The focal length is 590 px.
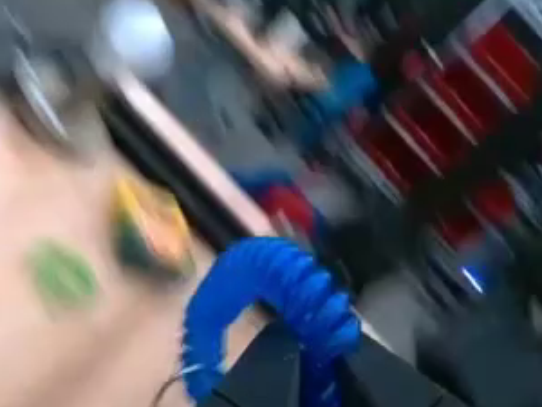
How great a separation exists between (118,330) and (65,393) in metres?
0.083

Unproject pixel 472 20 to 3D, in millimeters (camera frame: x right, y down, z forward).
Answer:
(1279, -1155, 3836)

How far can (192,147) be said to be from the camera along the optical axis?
0.798 m

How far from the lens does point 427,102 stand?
150.85 inches

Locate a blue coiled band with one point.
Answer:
[264, 310]

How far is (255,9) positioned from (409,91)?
2047 mm

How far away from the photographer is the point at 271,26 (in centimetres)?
189.5

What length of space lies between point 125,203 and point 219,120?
291.4 cm

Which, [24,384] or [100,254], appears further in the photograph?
[100,254]

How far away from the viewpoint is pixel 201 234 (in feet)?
2.133

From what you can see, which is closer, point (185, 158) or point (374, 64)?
point (185, 158)

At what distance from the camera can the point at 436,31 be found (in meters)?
3.921

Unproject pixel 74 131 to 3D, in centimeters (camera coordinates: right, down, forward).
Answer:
(-19.2, -7.0, 57.6)

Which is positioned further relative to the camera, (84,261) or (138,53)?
(138,53)

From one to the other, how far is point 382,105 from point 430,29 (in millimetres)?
596

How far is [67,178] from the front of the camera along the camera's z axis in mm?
547

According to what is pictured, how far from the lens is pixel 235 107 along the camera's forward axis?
3.582 metres

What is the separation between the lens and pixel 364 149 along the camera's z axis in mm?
3898
